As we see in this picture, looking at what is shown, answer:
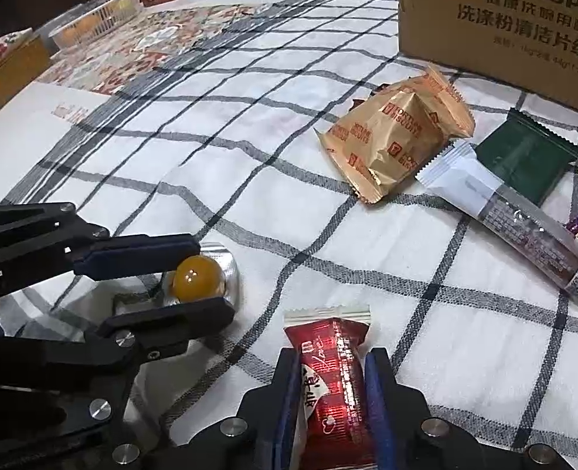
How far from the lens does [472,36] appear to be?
0.220 metres

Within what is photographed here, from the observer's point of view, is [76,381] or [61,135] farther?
[61,135]

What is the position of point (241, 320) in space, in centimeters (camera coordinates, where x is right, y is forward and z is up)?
(-2.1, 15.2, -3.6)

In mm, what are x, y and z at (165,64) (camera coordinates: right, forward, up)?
(-150, 377, 201)

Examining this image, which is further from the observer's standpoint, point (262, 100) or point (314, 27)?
point (314, 27)

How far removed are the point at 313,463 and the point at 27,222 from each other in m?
0.154

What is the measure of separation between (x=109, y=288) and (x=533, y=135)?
0.254m

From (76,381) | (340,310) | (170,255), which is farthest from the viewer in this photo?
(170,255)

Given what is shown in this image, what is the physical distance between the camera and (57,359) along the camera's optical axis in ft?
0.302

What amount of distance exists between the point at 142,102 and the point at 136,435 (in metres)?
0.301

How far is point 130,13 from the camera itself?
0.700m

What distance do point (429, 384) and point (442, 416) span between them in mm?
13

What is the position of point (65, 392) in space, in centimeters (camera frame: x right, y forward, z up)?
(-7.3, 9.1, -4.8)

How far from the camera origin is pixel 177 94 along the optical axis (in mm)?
311

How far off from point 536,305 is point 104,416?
16.5cm

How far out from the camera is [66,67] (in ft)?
1.920

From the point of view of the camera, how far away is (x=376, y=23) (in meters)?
0.346

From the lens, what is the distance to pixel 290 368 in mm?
103

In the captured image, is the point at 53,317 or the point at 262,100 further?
the point at 262,100

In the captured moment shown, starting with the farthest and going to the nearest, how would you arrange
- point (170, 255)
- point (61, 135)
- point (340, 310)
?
point (61, 135)
point (170, 255)
point (340, 310)

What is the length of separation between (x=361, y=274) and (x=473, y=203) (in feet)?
0.196

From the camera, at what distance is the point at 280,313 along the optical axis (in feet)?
0.491

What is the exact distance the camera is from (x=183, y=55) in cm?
38.8
